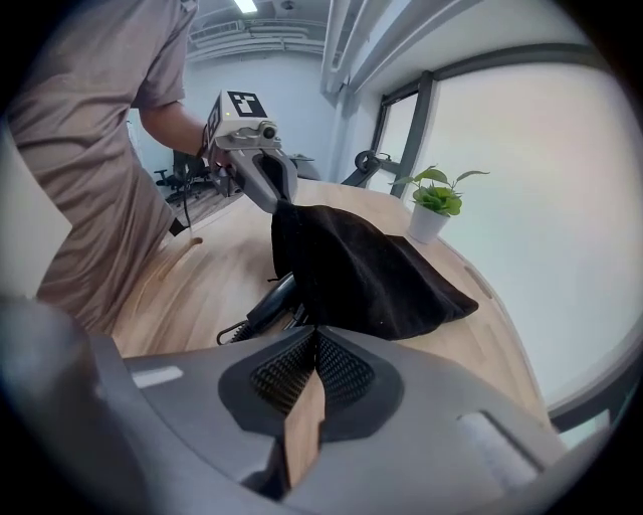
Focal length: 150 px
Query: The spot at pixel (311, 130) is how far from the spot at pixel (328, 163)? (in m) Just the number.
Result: 0.66
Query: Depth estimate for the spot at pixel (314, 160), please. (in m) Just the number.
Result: 2.55
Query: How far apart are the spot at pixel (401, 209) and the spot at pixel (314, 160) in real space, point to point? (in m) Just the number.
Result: 2.51
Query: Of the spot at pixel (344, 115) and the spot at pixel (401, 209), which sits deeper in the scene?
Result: spot at pixel (344, 115)
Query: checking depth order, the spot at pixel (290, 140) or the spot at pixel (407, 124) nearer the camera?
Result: spot at pixel (407, 124)
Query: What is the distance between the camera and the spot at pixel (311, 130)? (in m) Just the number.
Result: 2.21
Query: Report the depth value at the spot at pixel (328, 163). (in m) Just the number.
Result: 2.56
